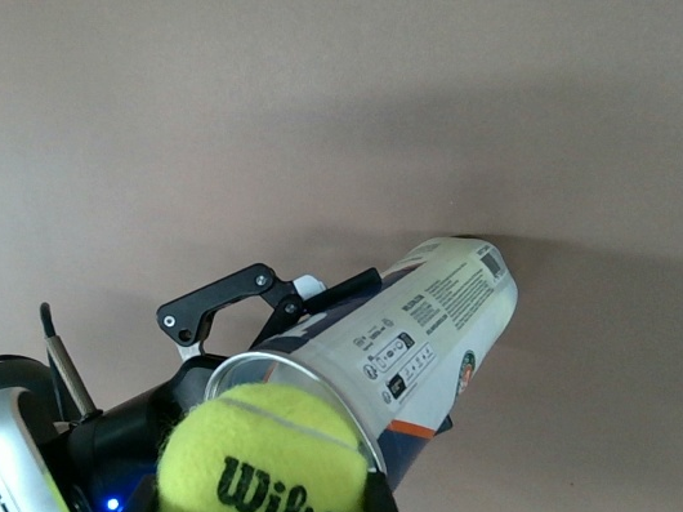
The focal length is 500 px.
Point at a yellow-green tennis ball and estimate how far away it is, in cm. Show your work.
Pixel: (260, 471)
Endpoints: (159, 501), (361, 501)
Size in the image = 361 - 159 = 202 px
Physical size: about 5.4 cm
Distance from the camera = focal length * physical size / size in the image = 500 * 5.4 / 202 = 13.4 cm
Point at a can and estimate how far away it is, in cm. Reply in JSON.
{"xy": [392, 354], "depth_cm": 19.4}
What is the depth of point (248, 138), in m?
0.394
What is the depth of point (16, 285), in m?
0.754
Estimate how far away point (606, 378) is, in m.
0.304
